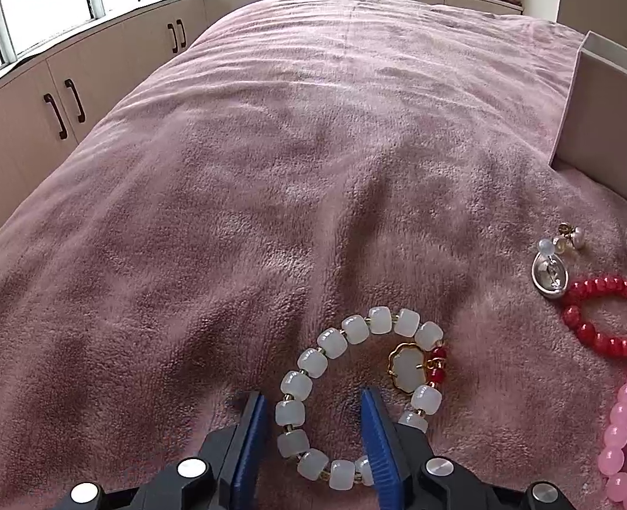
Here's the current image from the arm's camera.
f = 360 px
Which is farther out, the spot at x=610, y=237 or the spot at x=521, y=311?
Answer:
the spot at x=610, y=237
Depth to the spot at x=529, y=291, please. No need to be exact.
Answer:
approximately 14cm
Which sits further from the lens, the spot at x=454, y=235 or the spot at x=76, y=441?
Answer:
the spot at x=454, y=235
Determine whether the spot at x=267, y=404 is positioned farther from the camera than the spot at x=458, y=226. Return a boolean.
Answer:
false
